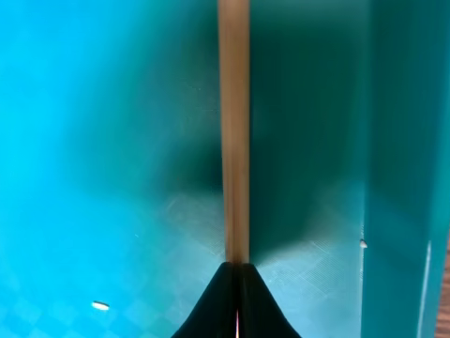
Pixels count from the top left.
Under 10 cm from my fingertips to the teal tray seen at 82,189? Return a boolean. true
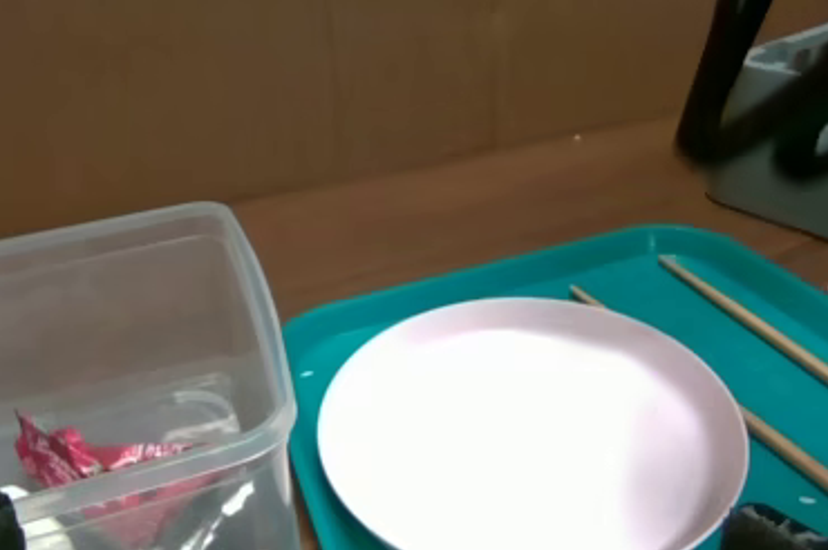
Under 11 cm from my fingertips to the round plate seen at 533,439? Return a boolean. false
